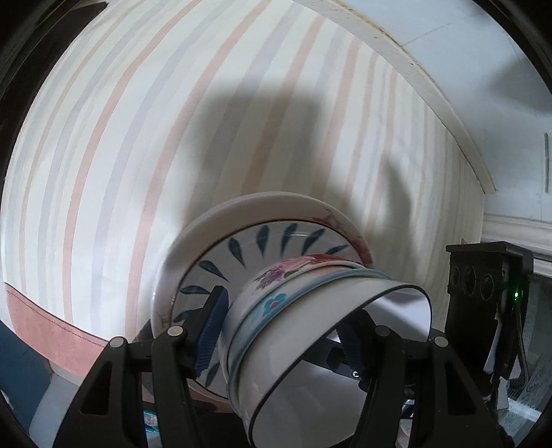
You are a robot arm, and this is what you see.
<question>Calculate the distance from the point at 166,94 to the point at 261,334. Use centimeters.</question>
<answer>The distance is about 20.6 cm.</answer>
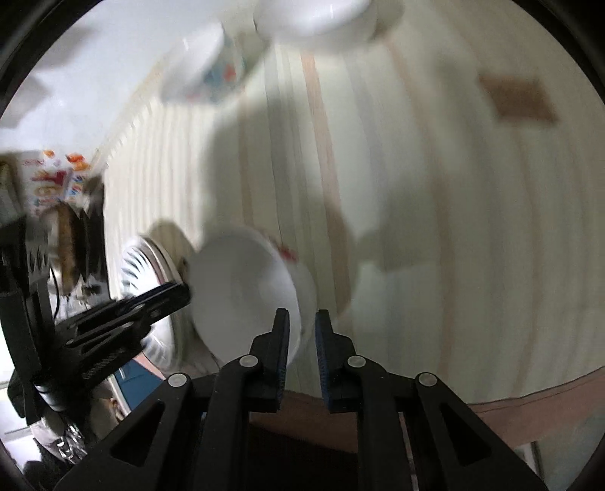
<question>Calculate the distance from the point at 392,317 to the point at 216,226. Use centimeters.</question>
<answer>The distance is about 19.0 cm.</answer>
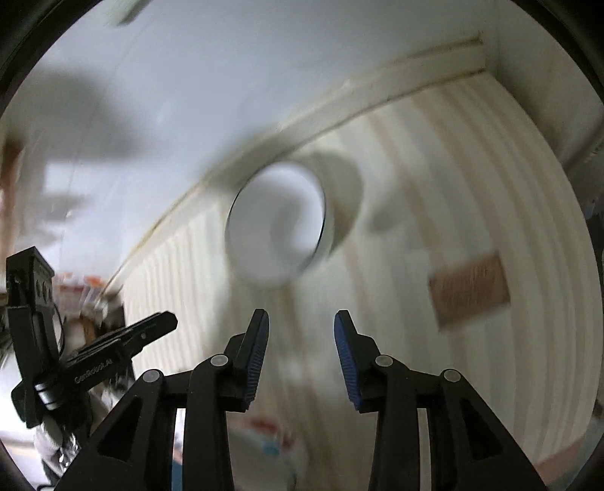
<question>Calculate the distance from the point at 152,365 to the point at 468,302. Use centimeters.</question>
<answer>The distance is about 61.3 cm.</answer>
